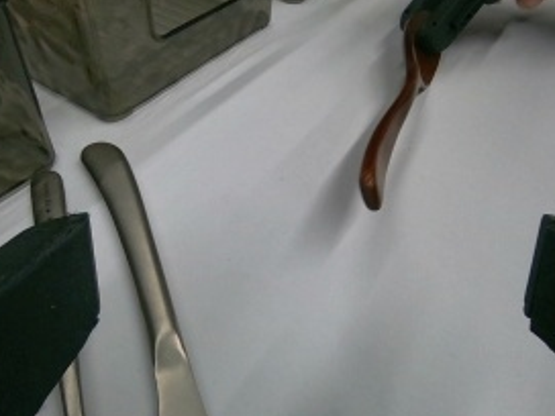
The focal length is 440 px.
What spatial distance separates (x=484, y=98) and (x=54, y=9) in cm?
24.0

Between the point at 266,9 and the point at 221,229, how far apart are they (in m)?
0.18

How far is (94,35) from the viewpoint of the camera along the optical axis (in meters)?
0.19

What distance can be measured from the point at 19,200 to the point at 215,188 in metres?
0.08

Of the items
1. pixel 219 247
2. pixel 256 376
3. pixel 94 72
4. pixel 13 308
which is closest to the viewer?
pixel 13 308

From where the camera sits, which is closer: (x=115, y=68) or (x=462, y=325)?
(x=462, y=325)

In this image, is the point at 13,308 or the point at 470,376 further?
the point at 470,376

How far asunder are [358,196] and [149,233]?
9.5 centimetres

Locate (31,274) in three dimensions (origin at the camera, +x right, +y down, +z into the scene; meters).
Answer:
(-0.039, 0.010, 0.069)

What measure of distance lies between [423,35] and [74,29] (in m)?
0.20

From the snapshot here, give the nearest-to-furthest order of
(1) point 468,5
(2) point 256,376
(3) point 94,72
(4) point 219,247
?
(2) point 256,376 < (4) point 219,247 < (3) point 94,72 < (1) point 468,5

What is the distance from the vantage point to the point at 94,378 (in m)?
0.14

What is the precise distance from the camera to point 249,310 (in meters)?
0.16

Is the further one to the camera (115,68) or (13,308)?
(115,68)

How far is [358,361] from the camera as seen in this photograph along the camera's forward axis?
15.5 centimetres

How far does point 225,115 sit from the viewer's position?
0.781ft

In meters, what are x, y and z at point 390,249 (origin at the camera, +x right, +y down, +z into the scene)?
(0.048, 0.018, 0.188)

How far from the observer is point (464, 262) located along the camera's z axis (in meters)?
0.19

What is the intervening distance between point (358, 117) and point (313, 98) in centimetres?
2.8

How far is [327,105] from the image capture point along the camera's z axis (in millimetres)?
253

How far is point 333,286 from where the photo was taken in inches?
6.86

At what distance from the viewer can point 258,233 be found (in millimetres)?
188

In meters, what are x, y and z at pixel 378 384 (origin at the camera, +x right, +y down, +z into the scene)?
(0.034, 0.059, 0.150)
